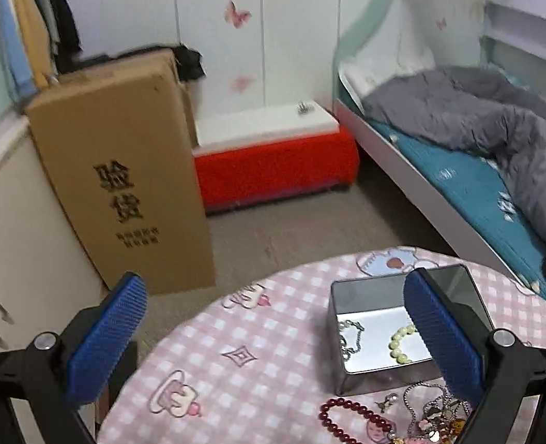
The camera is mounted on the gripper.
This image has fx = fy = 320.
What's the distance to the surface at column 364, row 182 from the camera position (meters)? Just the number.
1.69
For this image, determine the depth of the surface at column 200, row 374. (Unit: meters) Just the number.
0.29
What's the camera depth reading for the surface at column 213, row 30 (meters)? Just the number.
1.26
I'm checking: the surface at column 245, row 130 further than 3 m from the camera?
No
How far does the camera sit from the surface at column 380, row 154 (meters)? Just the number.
1.31
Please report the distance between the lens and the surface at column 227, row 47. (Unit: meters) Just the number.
1.33
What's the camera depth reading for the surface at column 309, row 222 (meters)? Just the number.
1.49
